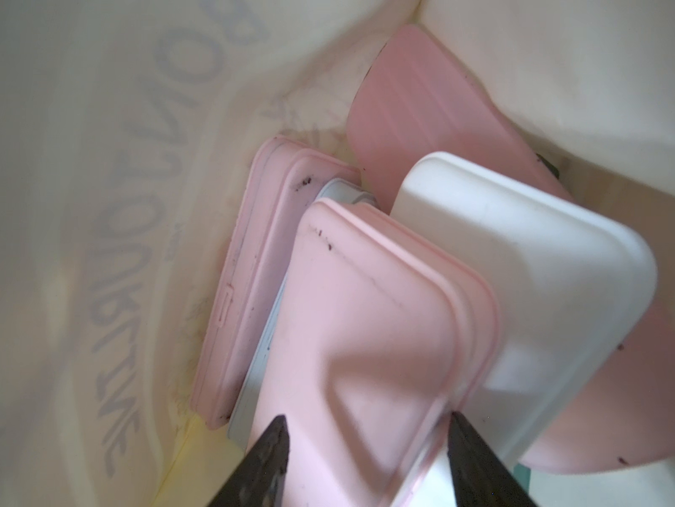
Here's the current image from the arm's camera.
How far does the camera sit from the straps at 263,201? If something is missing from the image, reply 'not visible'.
not visible
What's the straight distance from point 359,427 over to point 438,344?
4.0 centimeters
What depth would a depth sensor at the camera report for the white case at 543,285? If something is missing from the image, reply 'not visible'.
8.5 centimeters
